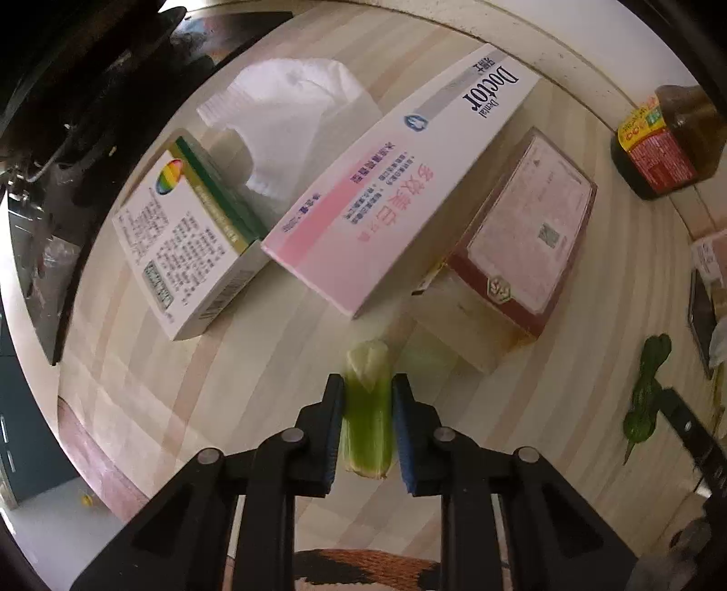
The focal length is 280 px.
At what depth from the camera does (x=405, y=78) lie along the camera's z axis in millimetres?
141

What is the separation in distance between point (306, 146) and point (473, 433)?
0.575ft

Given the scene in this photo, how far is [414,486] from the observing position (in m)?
0.06

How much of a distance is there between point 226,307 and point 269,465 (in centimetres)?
9.5

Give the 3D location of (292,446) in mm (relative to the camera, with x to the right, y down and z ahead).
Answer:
(-20, 40, 69)

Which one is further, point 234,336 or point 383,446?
point 234,336

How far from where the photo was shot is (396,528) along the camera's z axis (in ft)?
0.38

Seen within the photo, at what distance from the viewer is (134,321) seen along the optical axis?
126 mm

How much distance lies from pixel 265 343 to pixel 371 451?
7.1cm

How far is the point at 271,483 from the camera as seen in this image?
5.4 centimetres

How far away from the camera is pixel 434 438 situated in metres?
0.07

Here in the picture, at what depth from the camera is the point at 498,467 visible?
6.4 cm

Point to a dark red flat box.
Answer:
(518, 237)

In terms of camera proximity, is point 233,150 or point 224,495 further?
point 233,150

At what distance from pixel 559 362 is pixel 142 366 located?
24.5 cm

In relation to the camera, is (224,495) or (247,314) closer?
(224,495)

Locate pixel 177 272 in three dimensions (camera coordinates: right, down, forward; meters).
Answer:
(-0.089, -0.016, 0.109)

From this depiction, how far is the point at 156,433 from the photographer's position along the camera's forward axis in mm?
120
